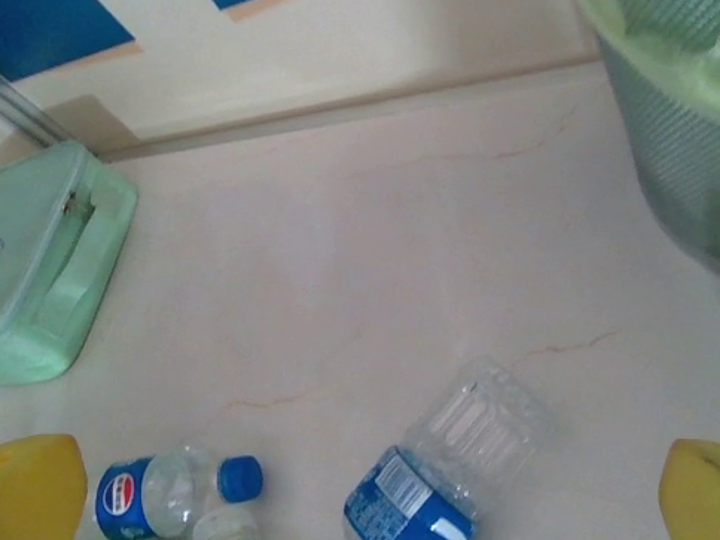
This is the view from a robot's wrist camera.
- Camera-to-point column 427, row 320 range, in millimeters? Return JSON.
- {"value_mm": 424}
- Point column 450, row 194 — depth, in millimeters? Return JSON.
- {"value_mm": 471}
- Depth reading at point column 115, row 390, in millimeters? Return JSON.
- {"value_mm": 550}
